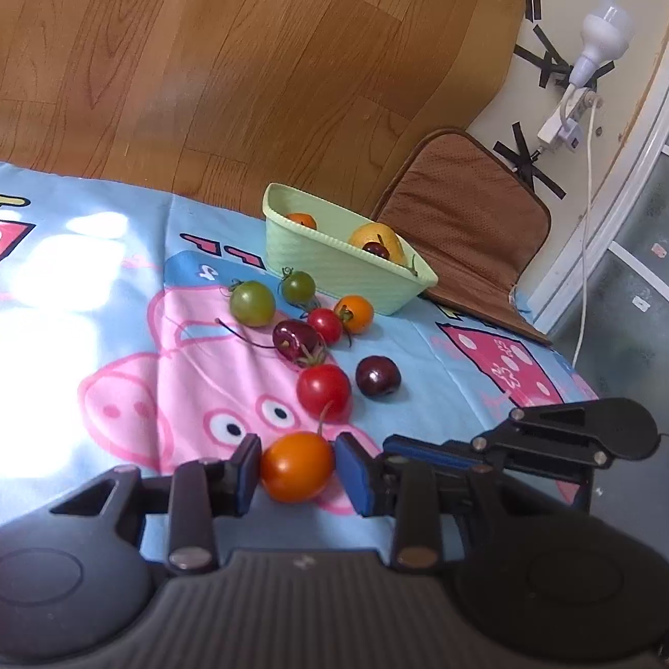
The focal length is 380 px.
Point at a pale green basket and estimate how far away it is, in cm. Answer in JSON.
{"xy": [336, 268], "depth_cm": 31.5}
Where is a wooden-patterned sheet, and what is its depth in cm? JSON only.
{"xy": [217, 88], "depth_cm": 35.9}
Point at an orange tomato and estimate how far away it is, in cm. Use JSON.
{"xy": [297, 466], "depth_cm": 13.8}
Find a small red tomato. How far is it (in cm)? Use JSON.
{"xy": [326, 326], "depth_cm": 25.8}
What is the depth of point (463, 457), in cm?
16.0
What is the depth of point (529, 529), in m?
0.060
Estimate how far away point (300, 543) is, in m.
0.144
